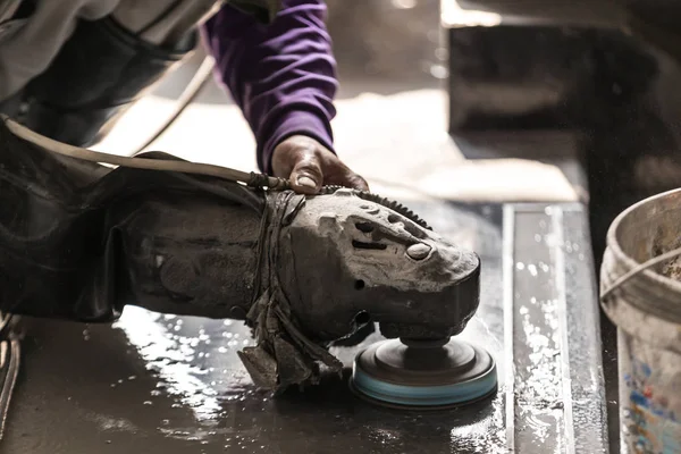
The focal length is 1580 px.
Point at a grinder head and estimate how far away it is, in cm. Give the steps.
Location: (373, 270)
Edges: (280, 241), (478, 300)
Span in the image = √((478 − 280)² + (300 − 241)²) = 207 px
True span ≈ 14.5 cm
Depth = focal length × true span ÷ span in the image = 1580 × 14.5 ÷ 207 = 110.7 cm
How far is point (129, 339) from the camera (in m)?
1.236
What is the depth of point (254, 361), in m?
1.111
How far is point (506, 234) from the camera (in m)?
1.413
